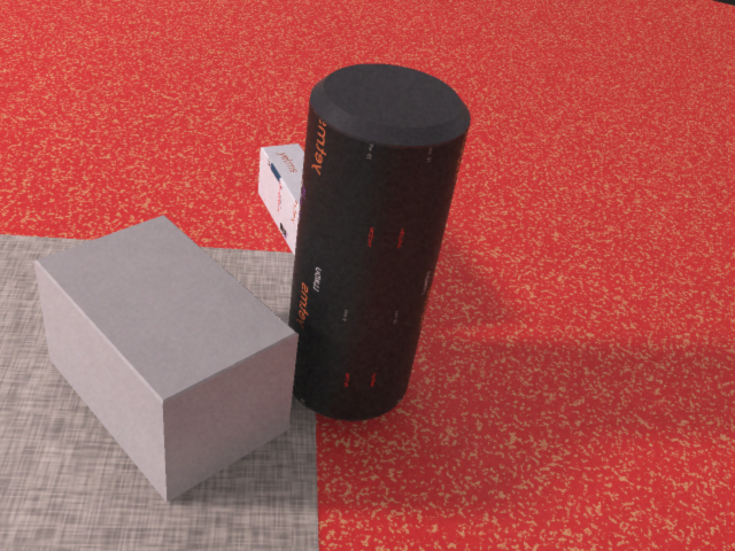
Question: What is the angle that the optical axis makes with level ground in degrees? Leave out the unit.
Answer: 38

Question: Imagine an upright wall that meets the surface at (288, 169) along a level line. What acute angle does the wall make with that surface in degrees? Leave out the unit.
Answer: 90

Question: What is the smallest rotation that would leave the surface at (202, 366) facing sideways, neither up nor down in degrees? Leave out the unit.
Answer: 90

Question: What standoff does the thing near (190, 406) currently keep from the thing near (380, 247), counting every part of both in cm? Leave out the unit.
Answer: 1

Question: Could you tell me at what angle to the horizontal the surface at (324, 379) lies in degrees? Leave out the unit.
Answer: 90

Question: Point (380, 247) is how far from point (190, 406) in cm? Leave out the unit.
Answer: 8

